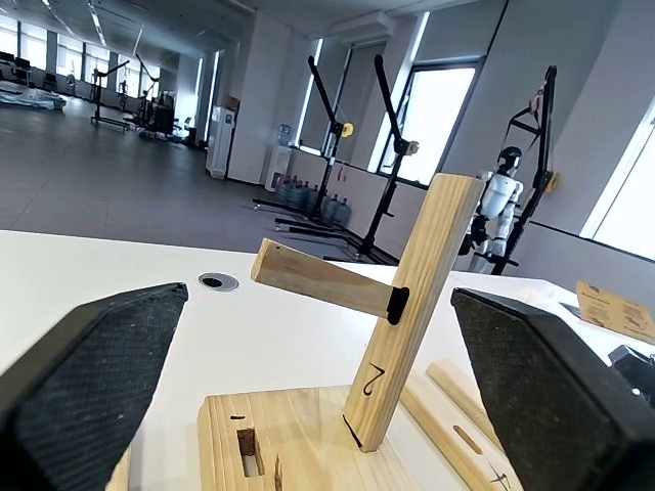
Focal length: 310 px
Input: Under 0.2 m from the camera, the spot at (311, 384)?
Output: No.
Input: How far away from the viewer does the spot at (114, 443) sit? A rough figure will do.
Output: It's 0.06 m away.
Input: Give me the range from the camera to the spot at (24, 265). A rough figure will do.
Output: 0.36 m from the camera.
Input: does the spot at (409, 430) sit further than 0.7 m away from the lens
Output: No.
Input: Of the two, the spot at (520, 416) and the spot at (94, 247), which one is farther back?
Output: The spot at (94, 247) is deeper.
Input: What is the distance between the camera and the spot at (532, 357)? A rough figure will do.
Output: Roughly 0.06 m from the viewpoint.
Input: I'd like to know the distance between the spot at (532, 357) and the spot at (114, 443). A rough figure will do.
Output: About 0.09 m.
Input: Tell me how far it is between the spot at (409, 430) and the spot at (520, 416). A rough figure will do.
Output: Best guess: 0.26 m.
